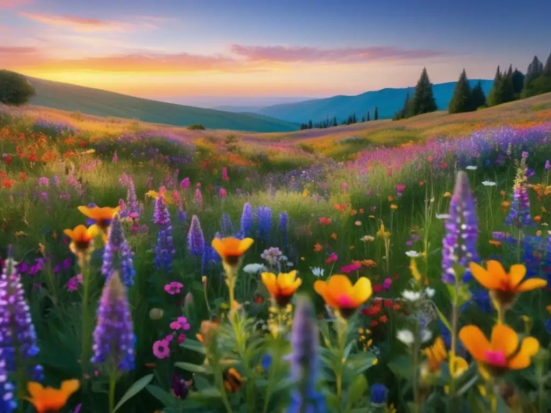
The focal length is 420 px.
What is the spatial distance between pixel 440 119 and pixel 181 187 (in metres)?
41.7

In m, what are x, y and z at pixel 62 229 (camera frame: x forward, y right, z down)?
(4.04, -2.04, 0.22)

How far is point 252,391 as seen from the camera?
1571 millimetres

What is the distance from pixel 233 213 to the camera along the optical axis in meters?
5.45

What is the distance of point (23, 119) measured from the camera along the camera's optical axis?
44.3 ft

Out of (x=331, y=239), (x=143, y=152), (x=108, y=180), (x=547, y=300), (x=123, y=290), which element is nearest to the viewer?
(x=123, y=290)

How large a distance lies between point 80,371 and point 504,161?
728 cm

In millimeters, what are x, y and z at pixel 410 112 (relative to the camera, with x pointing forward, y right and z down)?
(66750, 21372, -14913)

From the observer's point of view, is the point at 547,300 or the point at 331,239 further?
the point at 331,239

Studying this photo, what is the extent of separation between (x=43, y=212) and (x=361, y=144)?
79.0ft

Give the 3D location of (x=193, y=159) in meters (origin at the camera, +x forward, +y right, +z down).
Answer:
(13.07, -2.52, -1.46)

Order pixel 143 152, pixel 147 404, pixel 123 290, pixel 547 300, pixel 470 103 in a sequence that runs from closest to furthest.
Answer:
pixel 123 290
pixel 147 404
pixel 547 300
pixel 143 152
pixel 470 103

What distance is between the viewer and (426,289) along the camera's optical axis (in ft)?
6.62

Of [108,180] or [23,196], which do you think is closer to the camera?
[23,196]

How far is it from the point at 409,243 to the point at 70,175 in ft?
16.3

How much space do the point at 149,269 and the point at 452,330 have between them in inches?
103

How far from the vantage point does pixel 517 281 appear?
1.23 m

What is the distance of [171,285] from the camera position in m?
2.71

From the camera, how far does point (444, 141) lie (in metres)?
10.8

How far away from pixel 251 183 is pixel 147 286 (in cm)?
699

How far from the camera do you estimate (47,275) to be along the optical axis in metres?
2.72

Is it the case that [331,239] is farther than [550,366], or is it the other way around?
[331,239]

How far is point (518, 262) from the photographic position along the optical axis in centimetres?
280
